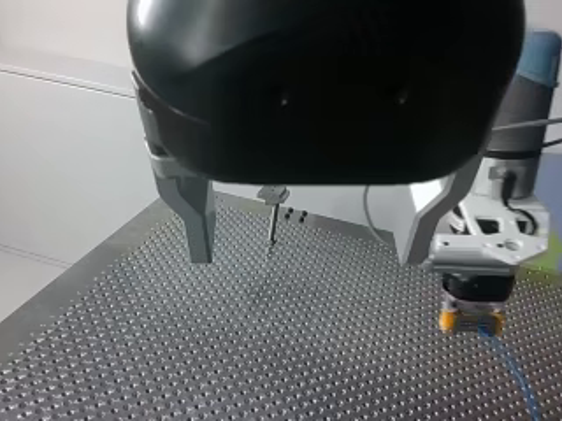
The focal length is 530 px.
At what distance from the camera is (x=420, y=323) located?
794 millimetres

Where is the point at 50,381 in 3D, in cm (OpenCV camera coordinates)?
(-25.9, 19.2, 58.9)

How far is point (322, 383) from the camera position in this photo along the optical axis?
0.649 m

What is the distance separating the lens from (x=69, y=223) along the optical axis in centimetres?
186.9

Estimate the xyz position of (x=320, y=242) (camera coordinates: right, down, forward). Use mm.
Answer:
(73, 60, 980)

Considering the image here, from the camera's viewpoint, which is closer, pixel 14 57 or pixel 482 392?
pixel 482 392

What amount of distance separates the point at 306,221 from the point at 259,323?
346mm

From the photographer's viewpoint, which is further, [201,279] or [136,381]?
[201,279]

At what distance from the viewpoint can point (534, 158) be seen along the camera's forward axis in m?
0.508

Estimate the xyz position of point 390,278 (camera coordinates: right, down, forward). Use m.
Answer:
(0.185, 0.114, 0.902)

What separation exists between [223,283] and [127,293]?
5.73 inches

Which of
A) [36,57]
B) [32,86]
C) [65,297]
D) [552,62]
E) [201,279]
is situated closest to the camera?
[552,62]

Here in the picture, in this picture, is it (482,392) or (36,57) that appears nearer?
(482,392)

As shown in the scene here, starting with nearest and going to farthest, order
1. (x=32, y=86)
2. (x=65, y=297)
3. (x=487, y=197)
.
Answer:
(x=487, y=197) < (x=65, y=297) < (x=32, y=86)

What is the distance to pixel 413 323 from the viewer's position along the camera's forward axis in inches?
31.18

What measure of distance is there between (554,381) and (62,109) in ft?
5.036

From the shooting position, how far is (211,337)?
696 mm

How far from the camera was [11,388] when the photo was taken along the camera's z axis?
57.1 cm

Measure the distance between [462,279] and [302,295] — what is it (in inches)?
11.69

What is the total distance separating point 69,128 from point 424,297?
1.309m

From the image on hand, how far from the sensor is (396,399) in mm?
645

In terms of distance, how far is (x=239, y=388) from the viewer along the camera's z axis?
0.623 metres

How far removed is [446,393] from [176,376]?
33.4 centimetres
